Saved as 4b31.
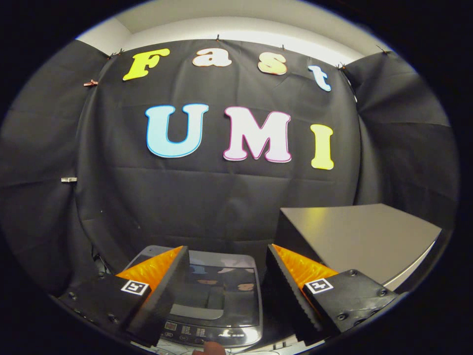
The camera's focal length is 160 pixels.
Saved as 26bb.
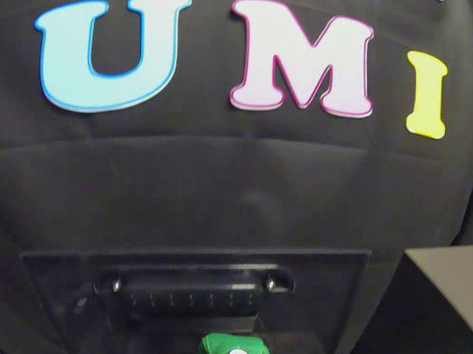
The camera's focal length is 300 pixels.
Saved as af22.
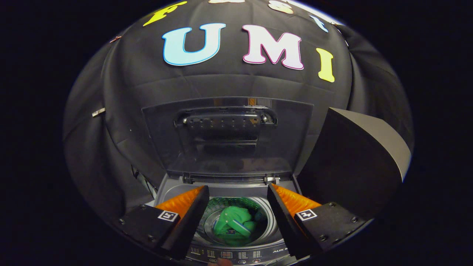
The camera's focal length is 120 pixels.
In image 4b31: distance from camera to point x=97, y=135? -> 0.626 metres.
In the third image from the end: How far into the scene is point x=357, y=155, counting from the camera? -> 0.846 metres.
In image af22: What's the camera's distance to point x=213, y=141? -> 0.240 metres.
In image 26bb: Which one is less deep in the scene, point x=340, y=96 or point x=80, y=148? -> Point x=80, y=148.
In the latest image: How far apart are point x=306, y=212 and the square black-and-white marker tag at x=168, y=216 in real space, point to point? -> 0.105 metres.
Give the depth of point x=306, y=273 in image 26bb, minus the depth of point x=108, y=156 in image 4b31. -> -0.386 metres.
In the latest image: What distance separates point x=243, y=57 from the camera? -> 0.443 metres.
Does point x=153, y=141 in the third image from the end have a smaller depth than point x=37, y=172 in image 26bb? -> No.
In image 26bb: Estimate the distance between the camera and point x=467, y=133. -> 0.748 metres.
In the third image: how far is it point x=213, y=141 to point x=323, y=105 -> 0.800 metres.
